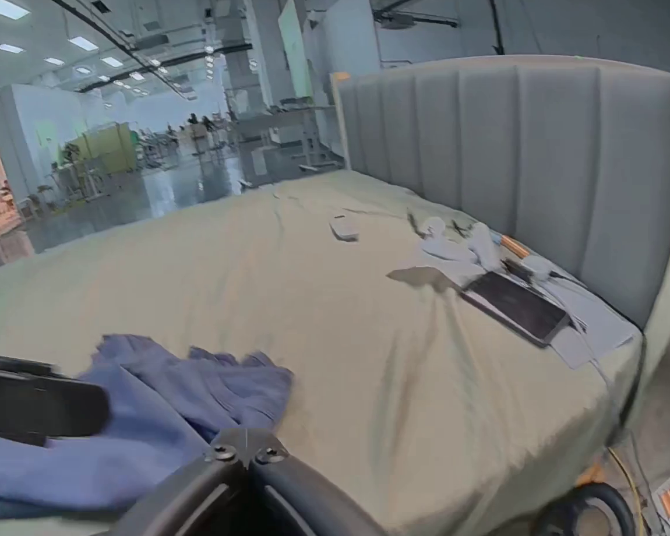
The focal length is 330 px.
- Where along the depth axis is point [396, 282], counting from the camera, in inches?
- 21.1in
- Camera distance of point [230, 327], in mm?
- 458mm
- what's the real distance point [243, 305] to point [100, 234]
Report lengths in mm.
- 848mm
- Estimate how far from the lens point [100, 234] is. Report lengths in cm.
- 97.0cm
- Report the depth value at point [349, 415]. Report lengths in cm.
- 31.8cm
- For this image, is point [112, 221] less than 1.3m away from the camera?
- no
